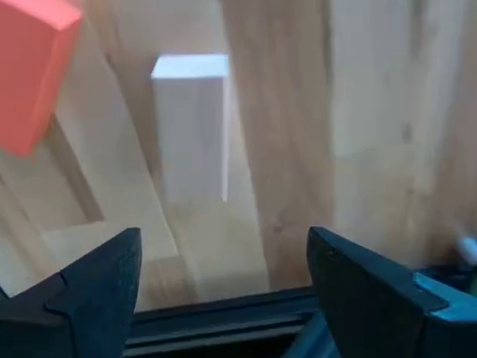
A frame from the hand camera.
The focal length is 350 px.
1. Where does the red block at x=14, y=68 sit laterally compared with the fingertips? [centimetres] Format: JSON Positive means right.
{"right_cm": -7.6}
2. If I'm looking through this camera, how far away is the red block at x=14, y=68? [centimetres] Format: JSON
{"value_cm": 12.7}
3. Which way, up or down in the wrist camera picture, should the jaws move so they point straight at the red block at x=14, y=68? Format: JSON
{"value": "up"}
